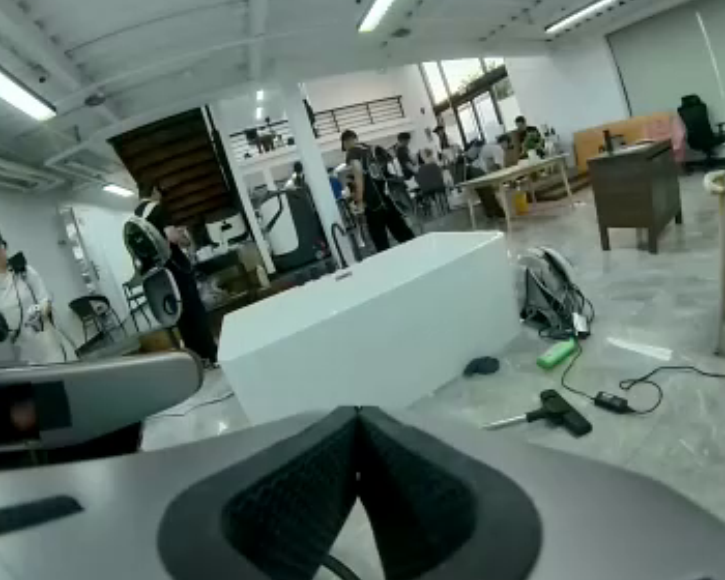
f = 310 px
Operator: Depth of the nozzle at column 570, row 411 from the viewer in feet? Number only.
Robot: 3.4
Operator: Depth of the spot at column 566, row 56 from the viewer in feet? Number only.
Robot: 13.2
Operator: Depth of the spot at column 100, row 228 from the viewer in feet? Number only.
Robot: 12.9
Operator: Depth of the spot at column 106, row 69 from the viewer in feet? Number only.
Robot: 6.3
Operator: Depth of the spot at column 626, row 262 from the viewer in feet? Number only.
Robot: 6.1
Operator: Depth of the spot at column 402, row 146 from the viewer in feet? Number only.
Robot: 13.9
Operator: What's the z-distance of the spot at column 539, row 272 from the camera in feet? Number only.
Robot: 5.0
Operator: What's the range from the camera to the spot at column 402, row 384 in feet? Number only.
Robot: 4.6
